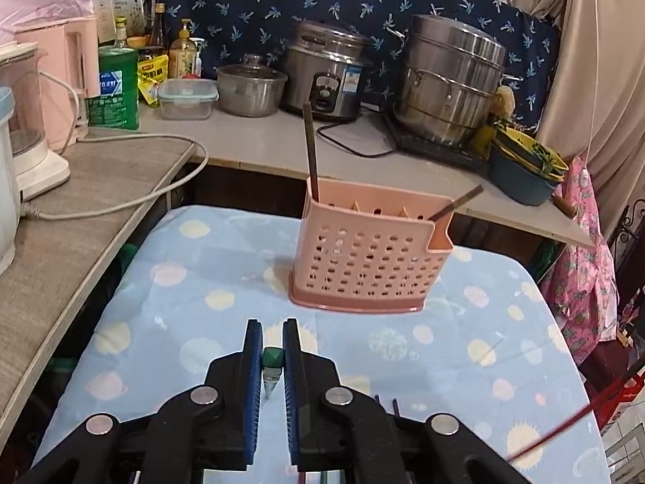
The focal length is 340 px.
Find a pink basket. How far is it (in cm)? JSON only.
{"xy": [371, 253], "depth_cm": 36.5}
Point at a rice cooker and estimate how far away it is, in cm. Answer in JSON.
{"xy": [325, 68], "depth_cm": 78.8}
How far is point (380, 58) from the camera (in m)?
1.002
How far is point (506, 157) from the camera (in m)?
0.701
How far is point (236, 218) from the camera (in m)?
0.552
